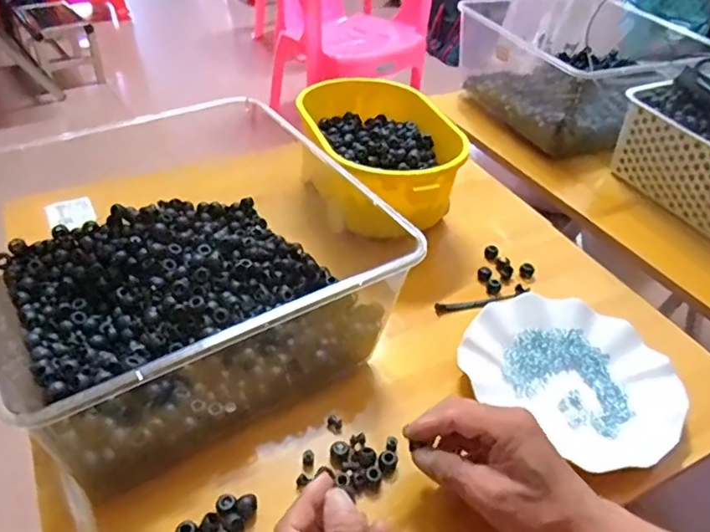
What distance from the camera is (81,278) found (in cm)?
52.2

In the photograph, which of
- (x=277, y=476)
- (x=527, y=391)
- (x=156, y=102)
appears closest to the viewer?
(x=277, y=476)

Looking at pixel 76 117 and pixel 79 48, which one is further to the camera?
pixel 79 48

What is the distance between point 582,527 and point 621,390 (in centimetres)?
19.1

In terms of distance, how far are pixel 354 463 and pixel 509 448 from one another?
128mm

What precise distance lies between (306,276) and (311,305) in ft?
0.503

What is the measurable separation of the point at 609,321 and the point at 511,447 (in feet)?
0.817

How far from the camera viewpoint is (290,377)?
45.1 centimetres

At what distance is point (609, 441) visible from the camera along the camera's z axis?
46.9 centimetres

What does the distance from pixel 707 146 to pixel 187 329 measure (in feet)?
2.028

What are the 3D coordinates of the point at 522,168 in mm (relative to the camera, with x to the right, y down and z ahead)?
(237, -139, 817)

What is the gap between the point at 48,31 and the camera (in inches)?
81.99

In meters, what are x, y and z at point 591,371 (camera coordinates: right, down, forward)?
(0.216, 0.097, 0.528)

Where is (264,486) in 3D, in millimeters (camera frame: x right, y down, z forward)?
(-67, 165, 422)

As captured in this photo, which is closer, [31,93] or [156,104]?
[31,93]

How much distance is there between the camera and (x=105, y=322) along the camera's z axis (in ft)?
1.645

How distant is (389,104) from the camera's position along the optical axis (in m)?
0.744

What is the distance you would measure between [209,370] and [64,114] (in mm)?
1825

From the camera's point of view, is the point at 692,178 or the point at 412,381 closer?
the point at 412,381

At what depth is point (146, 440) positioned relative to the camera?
391 mm

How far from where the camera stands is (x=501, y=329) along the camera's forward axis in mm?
549

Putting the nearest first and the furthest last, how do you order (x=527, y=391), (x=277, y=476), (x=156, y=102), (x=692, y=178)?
(x=277, y=476)
(x=527, y=391)
(x=692, y=178)
(x=156, y=102)

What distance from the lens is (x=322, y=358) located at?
461 millimetres
